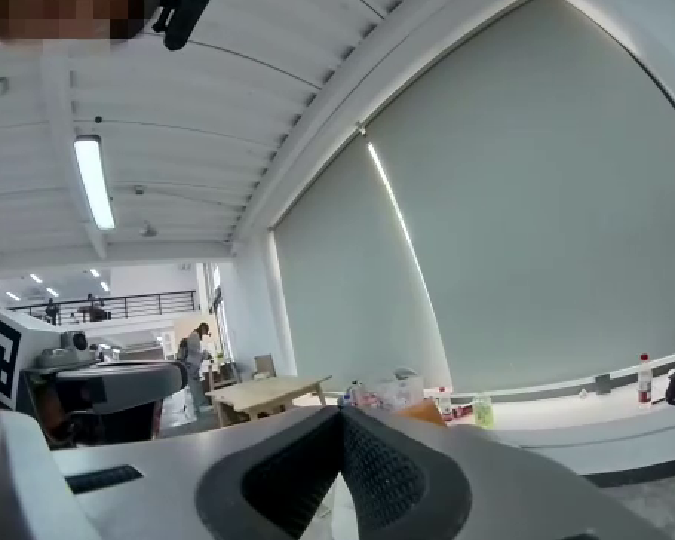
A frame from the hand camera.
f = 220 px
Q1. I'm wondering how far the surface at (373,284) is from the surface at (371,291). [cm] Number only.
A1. 6.0

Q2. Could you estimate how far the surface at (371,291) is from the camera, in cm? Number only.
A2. 170.2

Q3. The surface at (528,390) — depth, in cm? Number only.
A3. 89.0

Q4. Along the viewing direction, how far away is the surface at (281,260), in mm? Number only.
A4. 2734

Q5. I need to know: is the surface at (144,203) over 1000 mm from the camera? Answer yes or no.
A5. Yes

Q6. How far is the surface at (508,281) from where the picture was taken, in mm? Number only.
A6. 980

